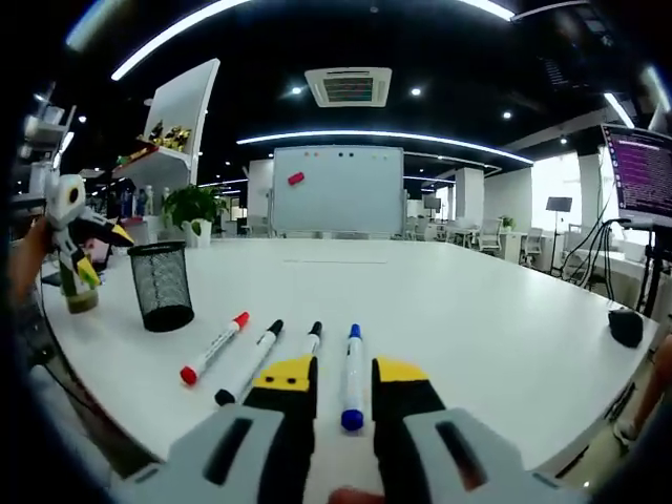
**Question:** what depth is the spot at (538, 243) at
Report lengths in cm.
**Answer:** About 333.2cm from the camera.

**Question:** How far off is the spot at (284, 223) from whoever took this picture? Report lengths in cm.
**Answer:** 146.8cm.

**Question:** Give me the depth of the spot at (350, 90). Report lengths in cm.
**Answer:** The spot at (350, 90) sits about 219.8cm away.

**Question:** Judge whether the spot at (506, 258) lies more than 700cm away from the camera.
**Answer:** No

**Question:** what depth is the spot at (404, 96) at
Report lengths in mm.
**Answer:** The spot at (404, 96) sits about 2828mm away.

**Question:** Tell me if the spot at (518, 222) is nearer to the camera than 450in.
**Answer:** Yes

